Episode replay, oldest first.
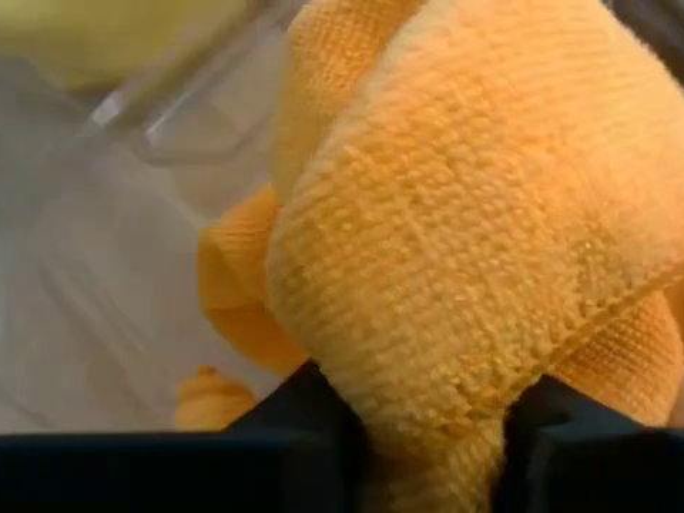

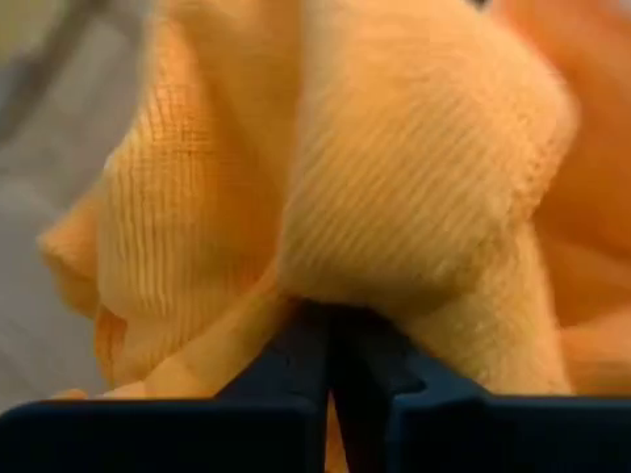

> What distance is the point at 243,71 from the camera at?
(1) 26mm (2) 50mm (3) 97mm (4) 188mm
3
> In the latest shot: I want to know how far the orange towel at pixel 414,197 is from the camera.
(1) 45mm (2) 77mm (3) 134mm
2
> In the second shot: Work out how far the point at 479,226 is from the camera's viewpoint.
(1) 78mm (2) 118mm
1
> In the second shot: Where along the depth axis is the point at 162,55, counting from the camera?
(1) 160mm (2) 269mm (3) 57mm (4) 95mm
4
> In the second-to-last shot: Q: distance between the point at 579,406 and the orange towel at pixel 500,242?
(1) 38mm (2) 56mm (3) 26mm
3
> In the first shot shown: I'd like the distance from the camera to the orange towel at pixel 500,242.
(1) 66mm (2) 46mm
1
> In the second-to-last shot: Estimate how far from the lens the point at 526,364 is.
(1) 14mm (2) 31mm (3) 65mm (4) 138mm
3
